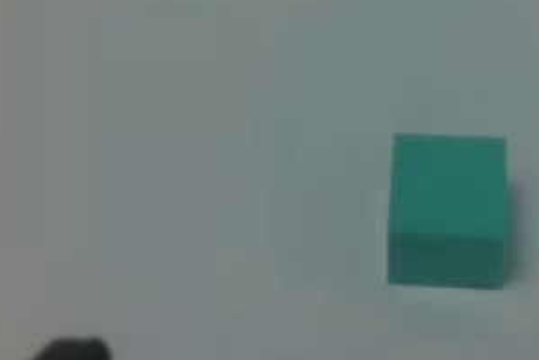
is the teal cube thinner than 8 cm across
Return a boolean.
True
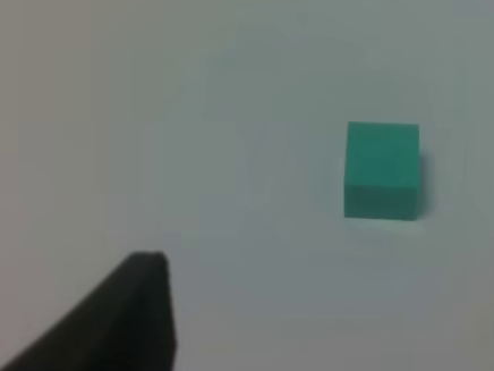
is the teal-green cube thinner than 9 cm across
Return a boolean.
True
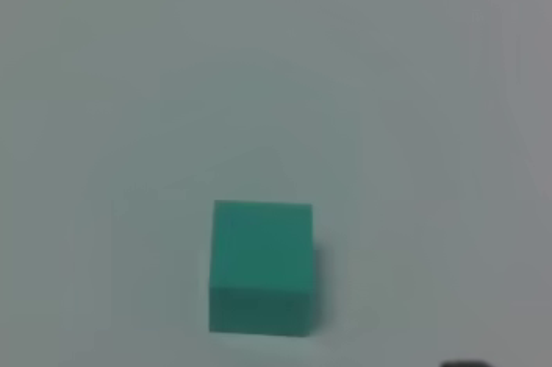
is the teal block thinner than 5.6 cm across
Return a boolean.
True
